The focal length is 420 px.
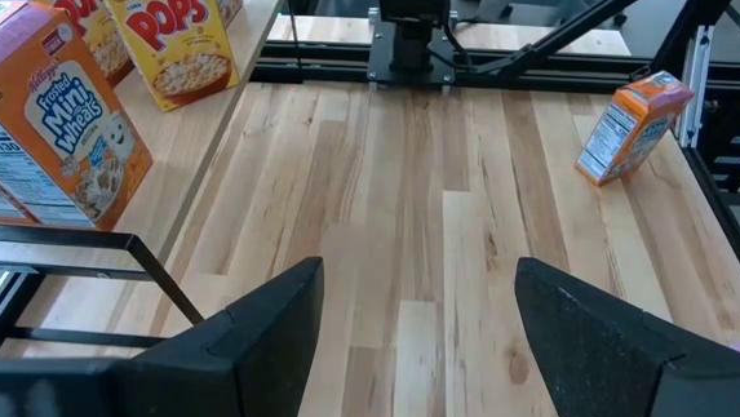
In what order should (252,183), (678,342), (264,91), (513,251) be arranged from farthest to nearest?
(264,91)
(252,183)
(513,251)
(678,342)

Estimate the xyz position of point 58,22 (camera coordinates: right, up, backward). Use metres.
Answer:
(-0.172, 0.103, -0.236)

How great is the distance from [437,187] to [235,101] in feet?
0.806

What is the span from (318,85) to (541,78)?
33.2 centimetres

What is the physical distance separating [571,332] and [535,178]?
1.523ft

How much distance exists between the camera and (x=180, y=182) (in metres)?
0.319

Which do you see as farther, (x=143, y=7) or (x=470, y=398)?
(x=470, y=398)

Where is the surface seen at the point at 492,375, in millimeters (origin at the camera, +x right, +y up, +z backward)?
(110, -148, -368)

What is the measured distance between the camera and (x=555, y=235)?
0.456m

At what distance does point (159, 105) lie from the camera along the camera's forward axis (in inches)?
14.33

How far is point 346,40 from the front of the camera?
695 millimetres

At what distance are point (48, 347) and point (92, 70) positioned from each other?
0.281 metres

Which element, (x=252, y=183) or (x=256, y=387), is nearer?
(x=256, y=387)

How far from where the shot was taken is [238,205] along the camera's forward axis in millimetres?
493

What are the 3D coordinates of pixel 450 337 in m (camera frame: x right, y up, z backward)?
(0.075, -0.121, -0.390)

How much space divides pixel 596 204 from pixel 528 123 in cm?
15.1

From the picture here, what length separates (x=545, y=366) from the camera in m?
0.089

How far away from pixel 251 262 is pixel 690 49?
616mm

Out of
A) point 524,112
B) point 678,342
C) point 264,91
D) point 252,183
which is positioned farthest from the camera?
point 264,91

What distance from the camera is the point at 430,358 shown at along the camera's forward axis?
37.9cm

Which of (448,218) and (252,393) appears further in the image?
(448,218)

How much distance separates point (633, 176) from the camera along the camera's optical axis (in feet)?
1.661

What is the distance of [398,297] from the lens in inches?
16.41
